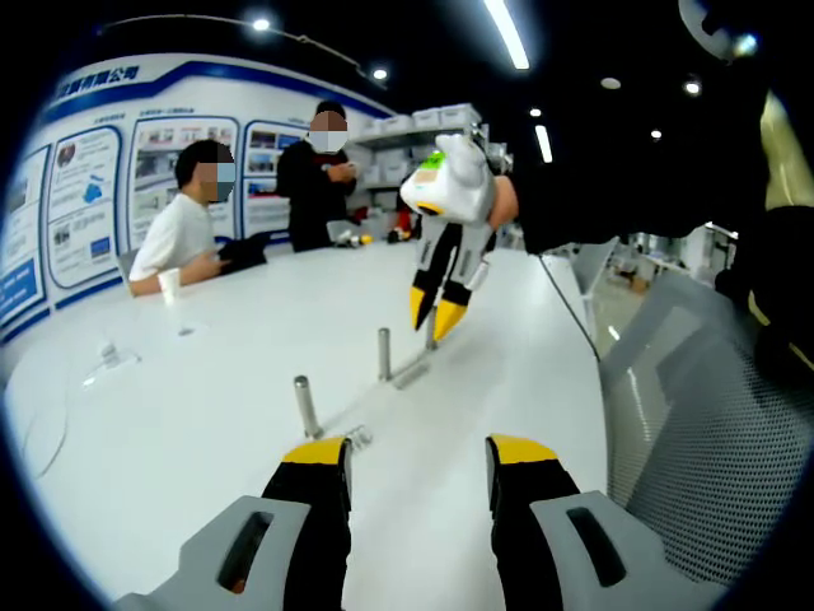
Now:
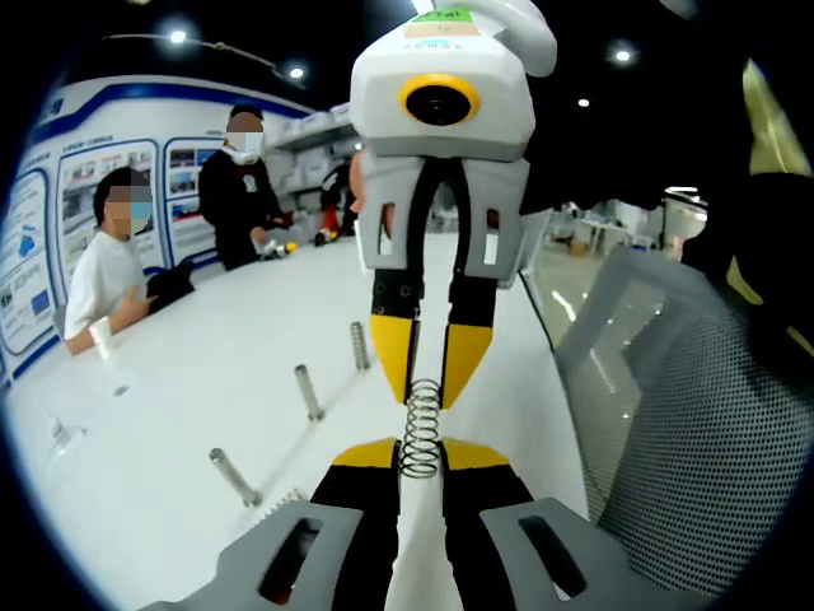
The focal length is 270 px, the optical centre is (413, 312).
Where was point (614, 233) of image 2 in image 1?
[676, 274]
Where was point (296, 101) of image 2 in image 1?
[379, 101]
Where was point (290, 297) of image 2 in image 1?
[365, 282]
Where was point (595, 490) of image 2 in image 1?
[614, 482]
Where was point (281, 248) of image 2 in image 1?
[356, 239]
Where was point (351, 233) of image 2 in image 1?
[423, 236]
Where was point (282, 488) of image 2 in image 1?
[349, 424]
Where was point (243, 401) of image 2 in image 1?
[316, 357]
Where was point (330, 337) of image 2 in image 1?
[402, 320]
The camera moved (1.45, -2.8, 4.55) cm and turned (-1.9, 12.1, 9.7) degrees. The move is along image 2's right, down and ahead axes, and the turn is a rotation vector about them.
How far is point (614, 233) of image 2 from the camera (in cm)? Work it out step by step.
Same point in image 1: (676, 274)
Lens distortion: too large to triangulate
Estimated depth ≈ 336.7 cm
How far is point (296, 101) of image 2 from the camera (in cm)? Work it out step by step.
Same point in image 1: (379, 101)
Lens distortion: too large to triangulate
Estimated depth ≈ 236.1 cm
